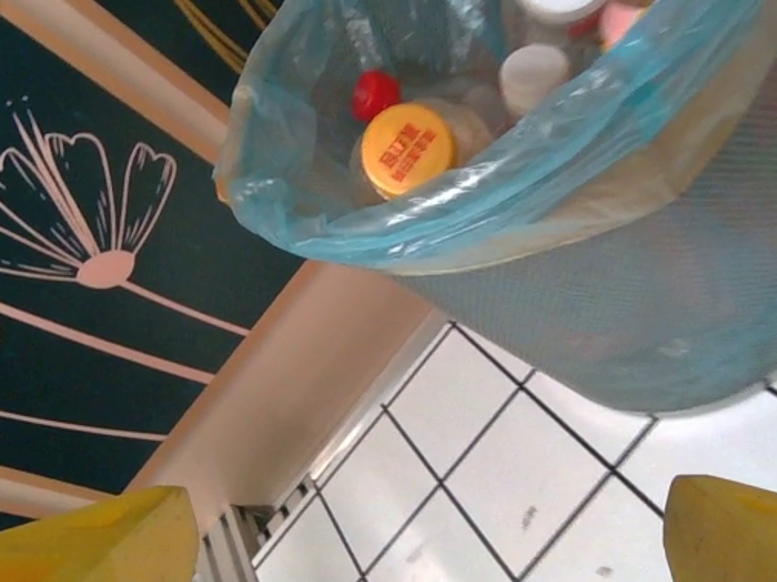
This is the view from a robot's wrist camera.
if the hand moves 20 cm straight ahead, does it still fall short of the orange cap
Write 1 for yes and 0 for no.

0

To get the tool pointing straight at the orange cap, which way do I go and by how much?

left: 0.5 cm, up: 2.6 cm

